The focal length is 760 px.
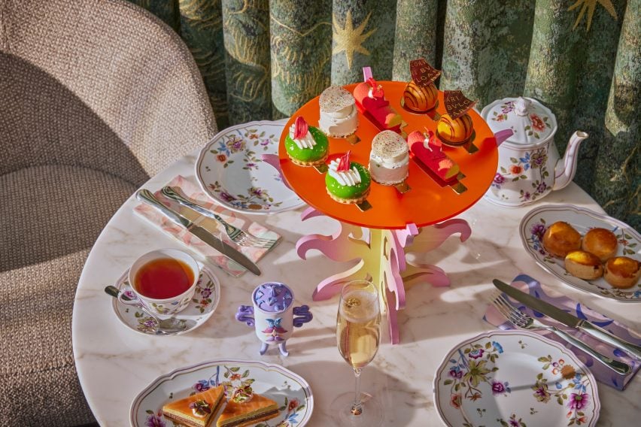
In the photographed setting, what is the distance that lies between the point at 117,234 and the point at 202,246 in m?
0.21

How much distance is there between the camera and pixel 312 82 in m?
2.34

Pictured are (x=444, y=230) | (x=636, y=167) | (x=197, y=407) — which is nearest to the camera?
(x=197, y=407)

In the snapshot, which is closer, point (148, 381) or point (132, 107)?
point (148, 381)

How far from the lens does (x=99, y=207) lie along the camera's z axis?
90.2 inches

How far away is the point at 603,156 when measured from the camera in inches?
81.5

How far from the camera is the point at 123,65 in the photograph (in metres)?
2.27

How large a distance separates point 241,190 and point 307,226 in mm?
193

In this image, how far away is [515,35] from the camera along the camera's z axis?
204 centimetres

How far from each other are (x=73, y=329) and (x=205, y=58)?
127cm

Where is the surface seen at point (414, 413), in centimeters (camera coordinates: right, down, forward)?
(18, 38, 142)

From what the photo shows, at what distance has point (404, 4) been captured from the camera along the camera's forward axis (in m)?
2.01

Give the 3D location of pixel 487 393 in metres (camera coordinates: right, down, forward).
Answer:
(0.32, 0.35, 1.45)

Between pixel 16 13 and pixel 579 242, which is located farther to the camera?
pixel 16 13

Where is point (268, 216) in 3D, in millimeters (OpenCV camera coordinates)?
(-128, 8, 1848)

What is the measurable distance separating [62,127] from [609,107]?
1.64 m

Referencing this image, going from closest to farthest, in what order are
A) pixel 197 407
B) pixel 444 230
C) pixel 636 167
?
pixel 197 407 → pixel 444 230 → pixel 636 167

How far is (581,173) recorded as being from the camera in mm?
2215

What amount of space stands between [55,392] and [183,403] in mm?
678

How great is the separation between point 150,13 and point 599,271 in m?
1.49

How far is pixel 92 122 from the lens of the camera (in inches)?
94.0

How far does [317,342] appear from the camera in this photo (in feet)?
5.09

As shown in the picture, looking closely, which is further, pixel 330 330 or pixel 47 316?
pixel 47 316
